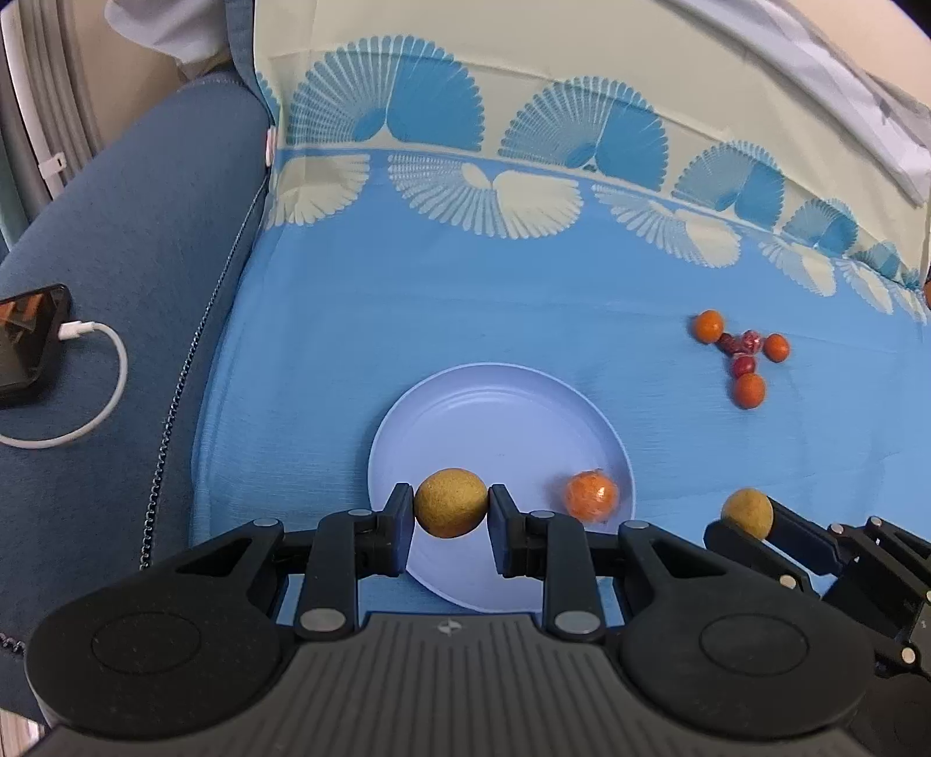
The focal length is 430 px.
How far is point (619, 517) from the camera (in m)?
0.300
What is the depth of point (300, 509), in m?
0.292
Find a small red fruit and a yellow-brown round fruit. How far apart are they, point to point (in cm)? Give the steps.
Small red fruit: at (745, 364), depth ≈ 41.1 cm
Yellow-brown round fruit: at (451, 503), depth ≈ 13.4 cm
Gap across the image ≈ 33.8 cm
Depth gap = 41.1 − 13.4 = 27.7 cm
Total distance = √(gap across the image² + depth gap²) = √(33.8² + 27.7²) = 43.7 cm
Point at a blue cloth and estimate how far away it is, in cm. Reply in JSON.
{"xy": [140, 237], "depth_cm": 25.1}
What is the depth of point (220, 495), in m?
0.278
